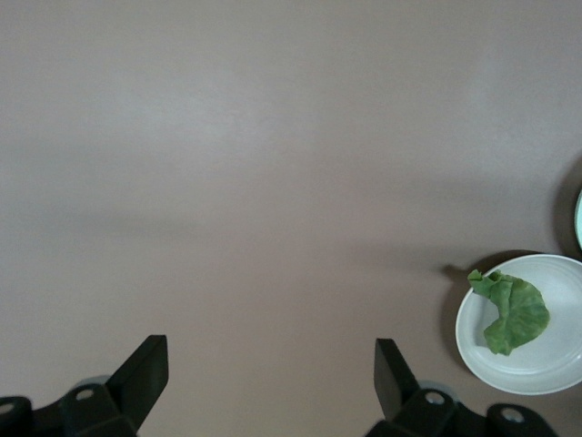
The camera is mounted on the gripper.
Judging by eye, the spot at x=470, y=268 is 47.1 cm from the camera.
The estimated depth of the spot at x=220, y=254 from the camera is 50.5 cm.
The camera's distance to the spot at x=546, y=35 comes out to 40.9 cm.
